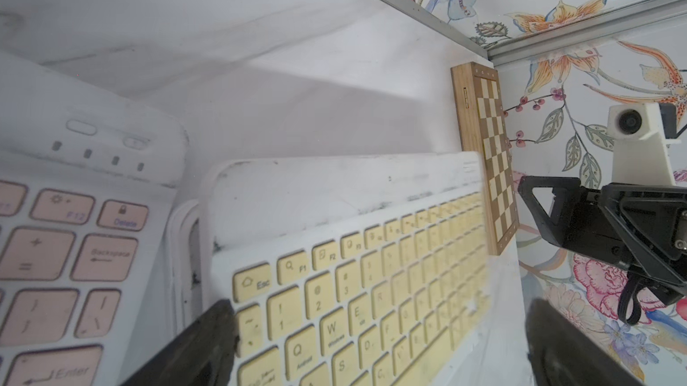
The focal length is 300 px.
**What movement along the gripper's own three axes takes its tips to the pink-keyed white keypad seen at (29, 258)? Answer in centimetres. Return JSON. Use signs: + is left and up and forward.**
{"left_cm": 11.1, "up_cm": 1.7, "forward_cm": 0.7}

